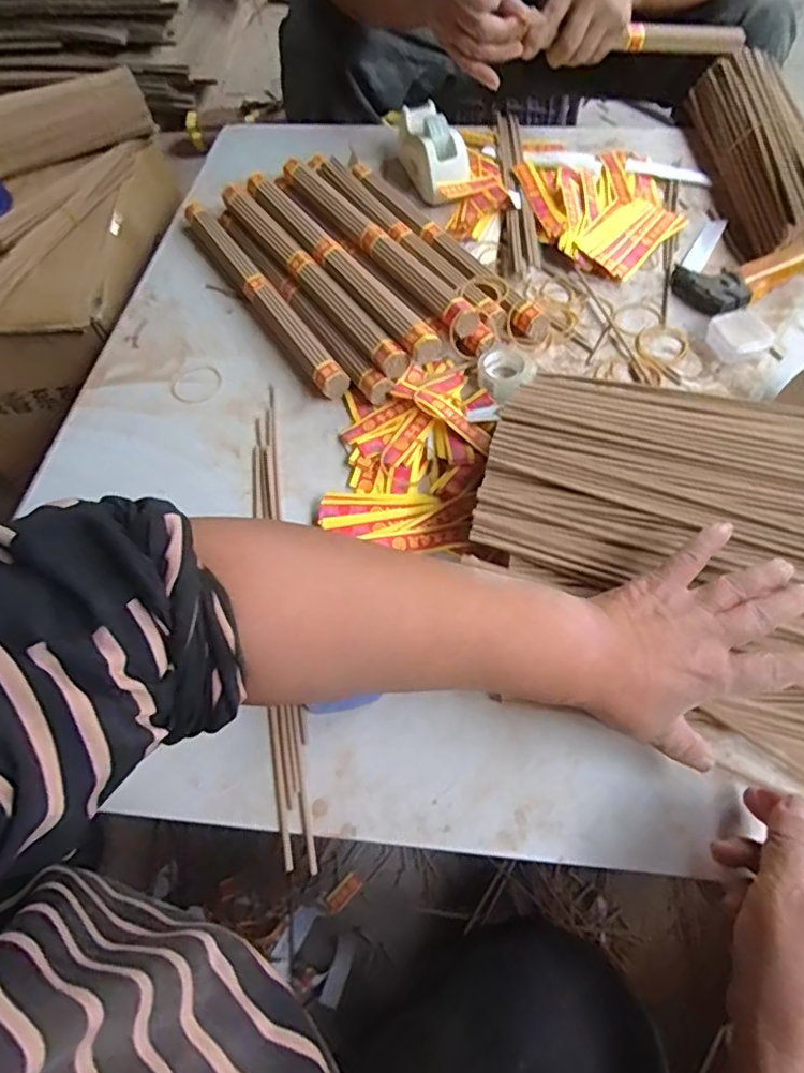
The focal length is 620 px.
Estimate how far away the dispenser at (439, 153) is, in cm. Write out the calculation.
Edges: (418, 106), (449, 202)
Actual size ~ 11.1 cm
Apparent size = sqrt((449 - 418)**2 + (202 - 106)**2) = 101 px
Distance = focal length * actual size / apparent size = 620 * 11.1 / 101 = 68.1 cm
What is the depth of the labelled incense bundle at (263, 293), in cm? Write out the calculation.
Edges: (186, 208), (342, 396)
Actual size ~ 23.9 cm
Apparent size = sqrt((342 - 186)**2 + (396 - 208)**2) = 244 px
Distance = focal length * actual size / apparent size = 620 * 23.9 / 244 = 60.7 cm
